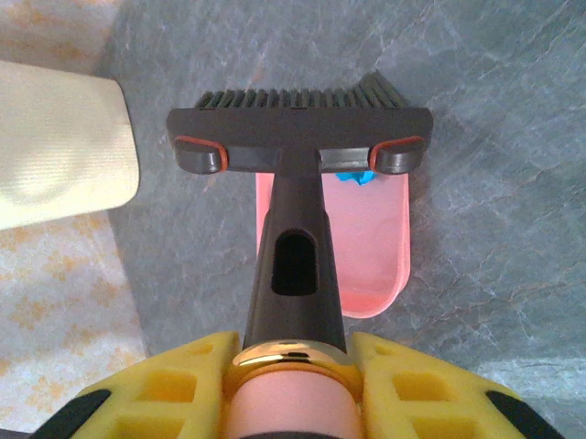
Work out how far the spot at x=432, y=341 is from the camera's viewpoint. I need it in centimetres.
25.1 centimetres
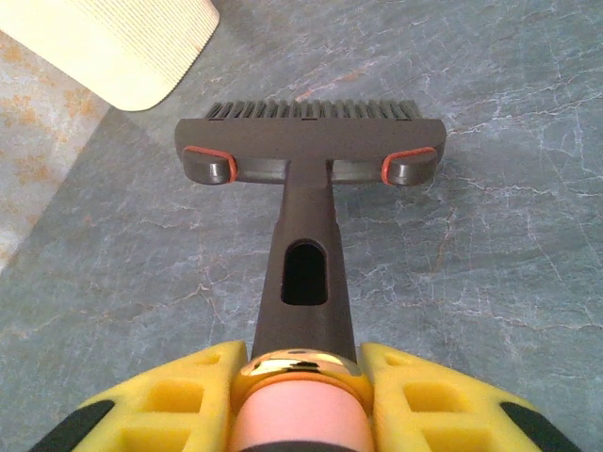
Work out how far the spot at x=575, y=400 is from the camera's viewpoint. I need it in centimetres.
14.2 centimetres
